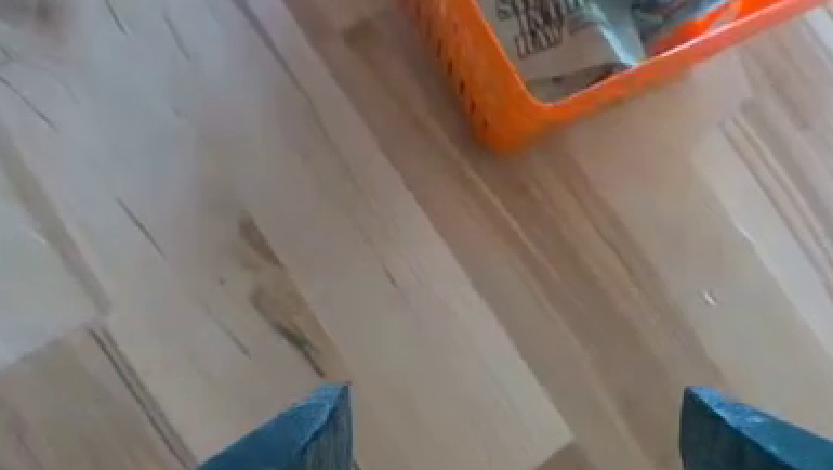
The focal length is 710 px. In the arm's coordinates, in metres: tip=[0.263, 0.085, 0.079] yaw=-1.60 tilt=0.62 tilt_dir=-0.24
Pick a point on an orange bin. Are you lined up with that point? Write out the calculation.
Orange bin: at (513, 118)
Where the gripper would land if it went straight down: (445, 437)
Error right in the picture ~ 0.010 m
Error up in the picture ~ 0.075 m
Picture right, in the arm's axes = (cos(yaw), sin(yaw)) = (cos(-1.60), sin(-1.60)) = (-0.029, -1.000)
Picture up, in the arm's axes = (-sin(yaw), cos(yaw)) = (1.000, -0.029)
Move = error right * picture right + error up * picture up = 0.010 * (-0.029, -1.000) + 0.075 * (1.000, -0.029) = (0.075, -0.012) m
Goal = tip + move = (0.263, 0.085) + (0.075, -0.012) = (0.338, 0.073) m
Length of the move = sqrt(0.075**2 + (-0.012)**2) = 0.076 m
Lined up (within 0.02 m)? 0.076 >= 0.02, so no
